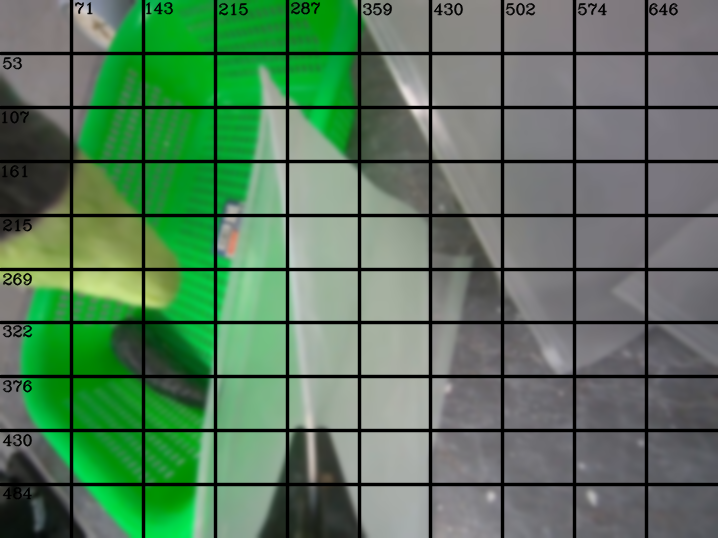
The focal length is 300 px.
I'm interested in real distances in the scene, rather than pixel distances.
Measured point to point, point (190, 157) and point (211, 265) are 5.1 inches apart.
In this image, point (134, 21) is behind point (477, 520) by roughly 2.0 inches.
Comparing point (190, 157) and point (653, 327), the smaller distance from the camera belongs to point (653, 327).
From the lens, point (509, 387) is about 8.2 inches away.
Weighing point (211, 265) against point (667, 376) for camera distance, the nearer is point (667, 376).
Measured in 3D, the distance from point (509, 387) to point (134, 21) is 16.6 inches.
